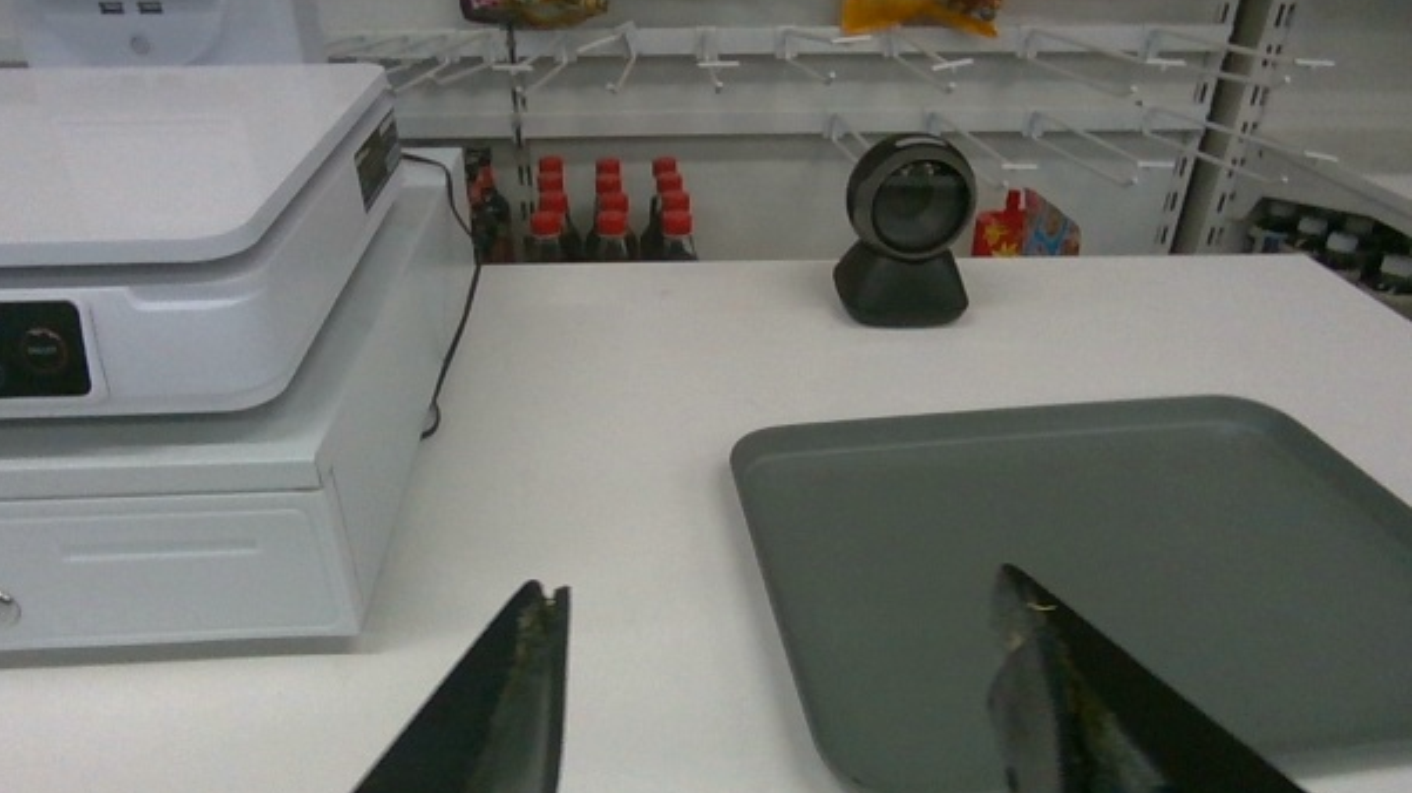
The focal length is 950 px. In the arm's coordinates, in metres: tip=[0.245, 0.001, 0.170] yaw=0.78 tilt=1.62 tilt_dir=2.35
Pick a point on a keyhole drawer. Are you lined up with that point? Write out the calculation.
Keyhole drawer: pixel (148, 519)
Going straight down, the gripper lands: below the picture
Error right in the picture ≈ -0.217 m
Error up in the picture ≈ 0.224 m
Picture right, in the arm's axes = (cos(yaw), sin(yaw)) = (cos(0.78), sin(0.78)) = (0.711, 0.703)
Picture up, in the arm's axes = (-sin(yaw), cos(yaw)) = (-0.703, 0.711)
Move = error right · picture right + error up · picture up = -0.217 · (0.711, 0.703) + 0.224 · (-0.703, 0.711) = (-0.312, 0.007) m
Target = tip + move = (0.245, 0.001) + (-0.312, 0.007) = (-0.067, 0.008) m
Distance to move = √((-0.312)² + 0.007²) = 0.312 m
Lined up (within 0.02 m)? 0.312 ≥ 0.02, so no
